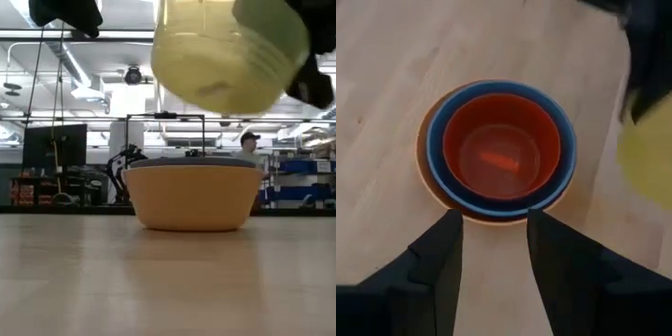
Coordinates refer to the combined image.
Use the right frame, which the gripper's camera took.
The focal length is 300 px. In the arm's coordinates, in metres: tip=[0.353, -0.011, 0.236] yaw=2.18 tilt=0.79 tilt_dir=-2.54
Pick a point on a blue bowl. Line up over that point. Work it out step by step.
Blue bowl: pixel (566, 153)
Where the gripper would land: (478, 284)
Offset right in the image ≈ 0.087 m
Offset up in the image ≈ 0.118 m
Image right, in the arm's axes = (cos(yaw), sin(yaw)) = (cos(2.18), sin(2.18)) = (-0.572, 0.820)
Image up, in the arm's axes = (-sin(yaw), cos(yaw)) = (-0.820, -0.572)
Move = offset right * image right + offset up * image up = 0.087 * (-0.572, 0.820) + 0.118 * (-0.820, -0.572) = (-0.147, 0.004) m
Goal = tip + move = (0.353, -0.011) + (-0.147, 0.004) = (0.206, -0.007) m
Length of the move = sqrt((-0.147)^2 + 0.004^2) = 0.147 m
Lined up before the move (within 0.02 m)? 0.147 >= 0.02, so no
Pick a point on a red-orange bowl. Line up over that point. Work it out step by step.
Red-orange bowl: pixel (501, 148)
Where the gripper would land: (478, 284)
Offset right in the image ≈ 0.028 m
Offset up in the image ≈ 0.154 m
Image right, in the arm's axes = (cos(yaw), sin(yaw)) = (cos(2.18), sin(2.18)) = (-0.572, 0.820)
Image up, in the arm's axes = (-sin(yaw), cos(yaw)) = (-0.820, -0.572)
Move = offset right * image right + offset up * image up = 0.028 * (-0.572, 0.820) + 0.154 * (-0.820, -0.572) = (-0.142, -0.065) m
Goal = tip + move = (0.353, -0.011) + (-0.142, -0.065) = (0.211, -0.076) m
Length of the move = sqrt((-0.142)^2 + (-0.065)^2) = 0.156 m
Lined up before the move (within 0.02 m)? 0.156 >= 0.02, so no
